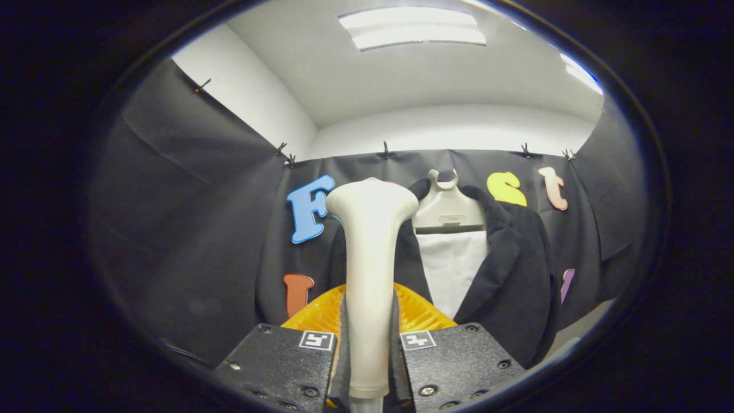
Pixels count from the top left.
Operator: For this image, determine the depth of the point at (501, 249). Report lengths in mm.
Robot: 197 mm
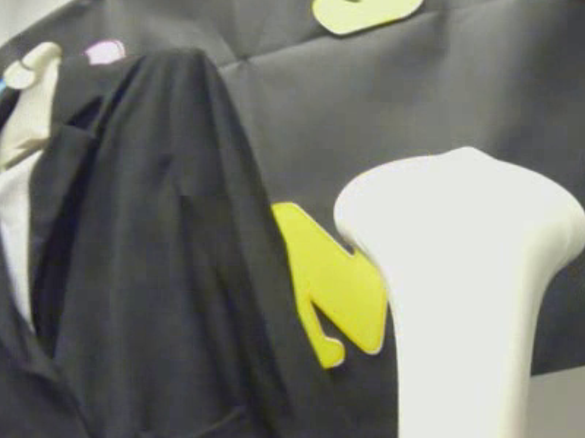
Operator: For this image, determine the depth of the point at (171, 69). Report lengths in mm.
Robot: 418 mm
